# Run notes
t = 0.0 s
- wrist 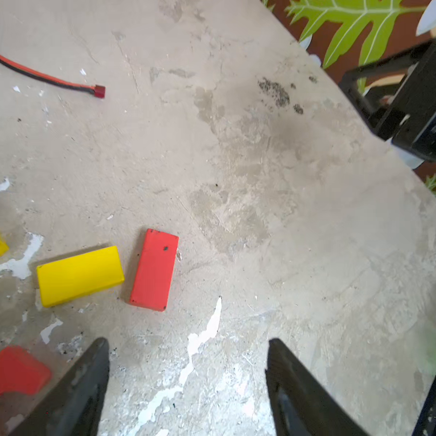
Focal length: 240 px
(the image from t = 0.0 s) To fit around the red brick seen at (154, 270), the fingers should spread 30 mm.
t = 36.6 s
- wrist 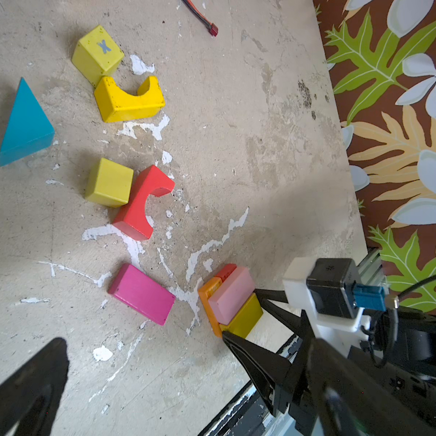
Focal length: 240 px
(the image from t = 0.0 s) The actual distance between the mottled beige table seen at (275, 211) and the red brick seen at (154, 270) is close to 160 mm.
